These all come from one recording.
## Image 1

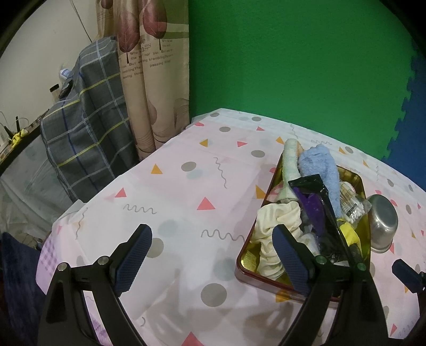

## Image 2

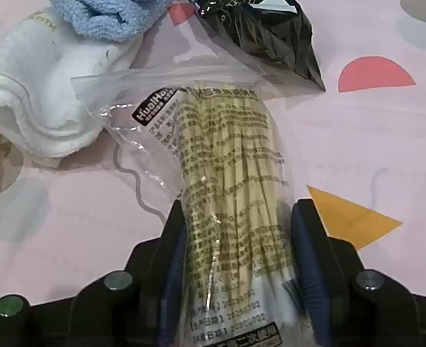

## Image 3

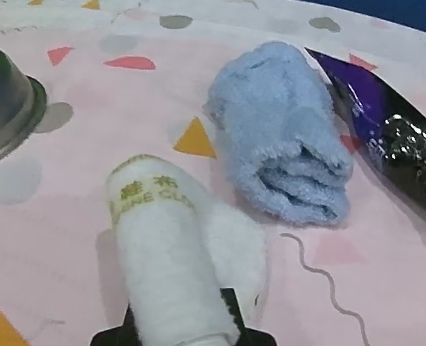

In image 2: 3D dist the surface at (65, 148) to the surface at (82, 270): 49 mm
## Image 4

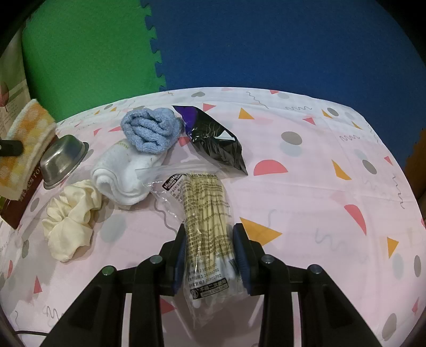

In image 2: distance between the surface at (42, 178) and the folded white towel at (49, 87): 41 mm
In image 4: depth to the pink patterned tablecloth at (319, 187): 145 mm
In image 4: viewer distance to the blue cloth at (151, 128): 154 mm
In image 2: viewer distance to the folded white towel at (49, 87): 137 mm
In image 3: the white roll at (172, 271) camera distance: 97 mm
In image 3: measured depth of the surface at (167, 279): 96 mm
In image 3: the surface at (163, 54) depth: 290 mm
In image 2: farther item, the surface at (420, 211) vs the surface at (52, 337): the surface at (420, 211)
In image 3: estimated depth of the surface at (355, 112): 214 mm
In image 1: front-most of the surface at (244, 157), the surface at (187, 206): the surface at (187, 206)
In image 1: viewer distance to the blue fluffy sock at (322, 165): 191 mm
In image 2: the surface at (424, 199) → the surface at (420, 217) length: 8 mm
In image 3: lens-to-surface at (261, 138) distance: 161 mm
